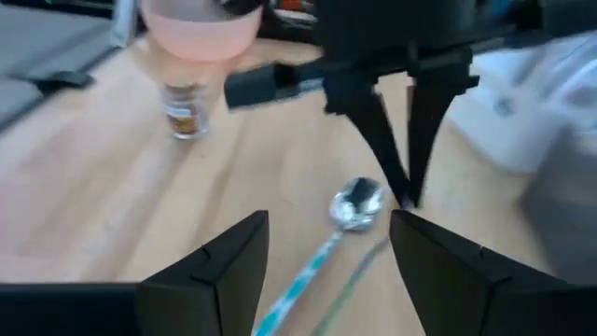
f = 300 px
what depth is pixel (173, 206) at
9.8 in
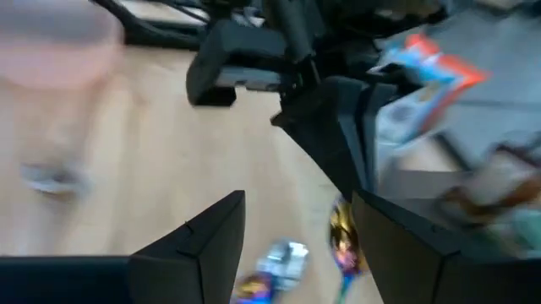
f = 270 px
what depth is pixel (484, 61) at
126.6 in
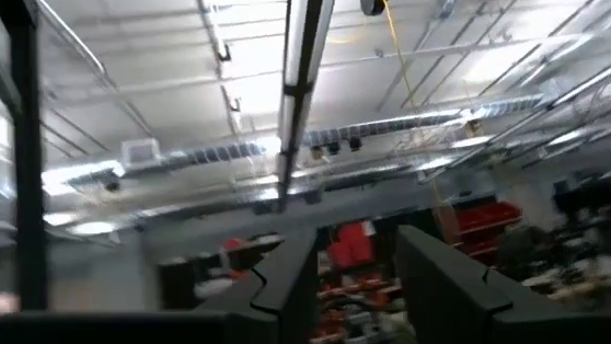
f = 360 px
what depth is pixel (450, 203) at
188.1 in
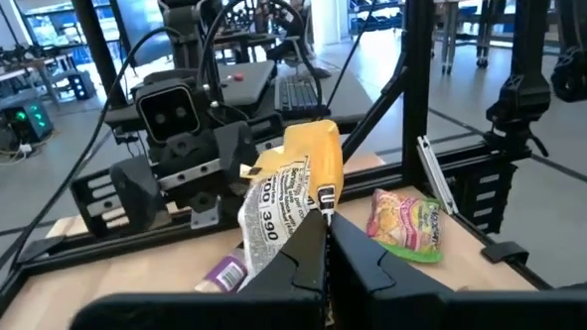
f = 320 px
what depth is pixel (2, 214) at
97.4 in
